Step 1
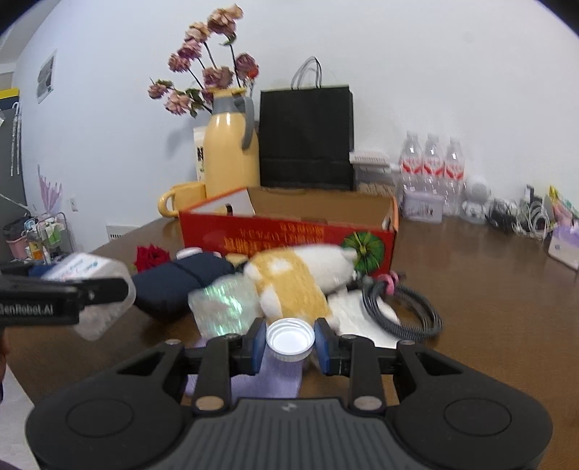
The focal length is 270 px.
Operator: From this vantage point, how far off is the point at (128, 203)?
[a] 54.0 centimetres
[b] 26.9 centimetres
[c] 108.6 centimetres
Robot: c
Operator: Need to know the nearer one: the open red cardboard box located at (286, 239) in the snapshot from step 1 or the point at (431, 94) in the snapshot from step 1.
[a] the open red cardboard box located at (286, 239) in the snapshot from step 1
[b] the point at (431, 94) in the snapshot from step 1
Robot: a
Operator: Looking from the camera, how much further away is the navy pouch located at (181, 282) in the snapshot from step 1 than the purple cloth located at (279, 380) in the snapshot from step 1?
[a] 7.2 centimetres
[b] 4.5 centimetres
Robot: a
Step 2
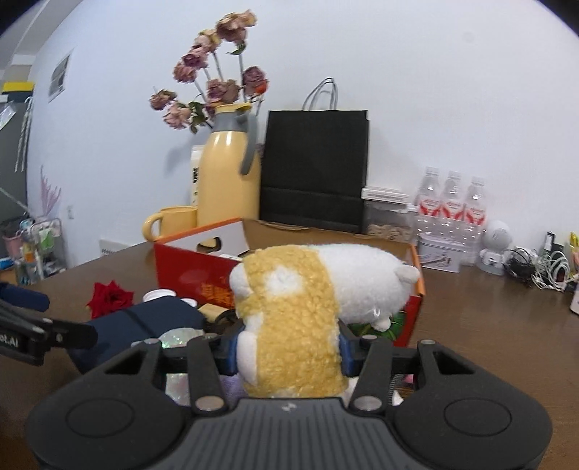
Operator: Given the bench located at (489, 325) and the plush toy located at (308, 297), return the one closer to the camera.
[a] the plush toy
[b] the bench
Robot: a
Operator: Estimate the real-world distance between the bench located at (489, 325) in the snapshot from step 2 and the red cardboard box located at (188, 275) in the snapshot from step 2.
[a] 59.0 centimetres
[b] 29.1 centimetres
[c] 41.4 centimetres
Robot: c
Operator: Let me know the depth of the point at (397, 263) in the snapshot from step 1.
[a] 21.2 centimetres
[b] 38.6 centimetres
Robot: b
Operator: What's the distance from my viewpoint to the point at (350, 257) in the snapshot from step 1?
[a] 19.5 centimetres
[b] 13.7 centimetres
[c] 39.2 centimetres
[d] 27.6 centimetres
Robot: d
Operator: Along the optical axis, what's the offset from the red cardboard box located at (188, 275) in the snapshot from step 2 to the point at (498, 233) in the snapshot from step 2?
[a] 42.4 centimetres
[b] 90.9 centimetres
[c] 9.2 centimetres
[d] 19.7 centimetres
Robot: d
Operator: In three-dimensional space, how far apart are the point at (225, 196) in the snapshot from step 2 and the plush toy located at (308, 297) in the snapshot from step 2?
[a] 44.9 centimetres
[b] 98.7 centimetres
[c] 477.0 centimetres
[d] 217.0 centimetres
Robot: a
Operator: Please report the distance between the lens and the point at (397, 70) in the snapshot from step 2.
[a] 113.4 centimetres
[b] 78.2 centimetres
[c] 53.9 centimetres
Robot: c
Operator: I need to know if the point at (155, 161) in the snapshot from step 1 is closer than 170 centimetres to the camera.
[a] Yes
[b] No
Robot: a
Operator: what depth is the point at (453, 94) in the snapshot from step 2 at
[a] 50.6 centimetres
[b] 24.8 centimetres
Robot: a
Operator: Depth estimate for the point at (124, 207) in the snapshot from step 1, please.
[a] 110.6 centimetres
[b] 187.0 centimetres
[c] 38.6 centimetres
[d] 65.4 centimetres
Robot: a
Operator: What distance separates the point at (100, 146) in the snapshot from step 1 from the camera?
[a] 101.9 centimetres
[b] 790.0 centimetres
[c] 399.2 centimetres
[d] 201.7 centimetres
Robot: a
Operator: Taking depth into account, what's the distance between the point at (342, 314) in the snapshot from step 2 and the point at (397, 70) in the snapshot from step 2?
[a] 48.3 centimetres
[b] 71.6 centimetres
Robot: b
